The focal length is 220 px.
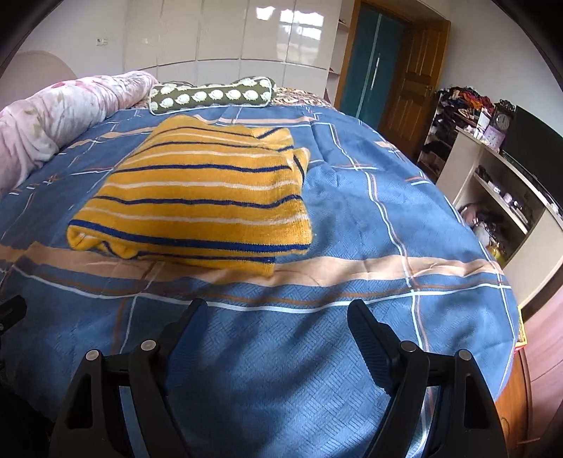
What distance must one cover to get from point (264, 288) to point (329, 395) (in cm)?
9.0

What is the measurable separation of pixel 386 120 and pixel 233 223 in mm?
3346

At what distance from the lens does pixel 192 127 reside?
0.765 feet

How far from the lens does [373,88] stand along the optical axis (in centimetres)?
232.8

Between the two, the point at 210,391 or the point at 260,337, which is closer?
the point at 210,391

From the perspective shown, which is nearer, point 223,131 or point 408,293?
point 408,293

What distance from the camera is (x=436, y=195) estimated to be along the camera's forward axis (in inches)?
11.55

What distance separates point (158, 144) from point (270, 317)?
0.705 ft

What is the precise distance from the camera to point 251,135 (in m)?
0.245

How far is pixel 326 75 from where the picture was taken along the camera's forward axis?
1.658 m

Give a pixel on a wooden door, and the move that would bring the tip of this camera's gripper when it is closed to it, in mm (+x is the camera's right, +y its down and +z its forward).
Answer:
[411,88], offset (1694, -1985, 1676)

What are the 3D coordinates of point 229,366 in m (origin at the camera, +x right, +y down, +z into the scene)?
(-0.030, 0.077, 0.116)

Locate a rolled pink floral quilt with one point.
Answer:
[59,109]

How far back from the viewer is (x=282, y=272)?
0.168 meters

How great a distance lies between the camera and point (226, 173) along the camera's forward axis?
18.4 centimetres

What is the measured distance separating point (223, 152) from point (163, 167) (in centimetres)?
6.3

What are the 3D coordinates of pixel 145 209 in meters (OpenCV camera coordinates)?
(-0.108, -0.027, 0.150)

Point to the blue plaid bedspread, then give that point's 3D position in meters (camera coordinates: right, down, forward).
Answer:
[351,225], at (0.078, -0.018, 0.217)

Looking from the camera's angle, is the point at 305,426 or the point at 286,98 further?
the point at 286,98

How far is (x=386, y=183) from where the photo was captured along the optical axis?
27.2 centimetres
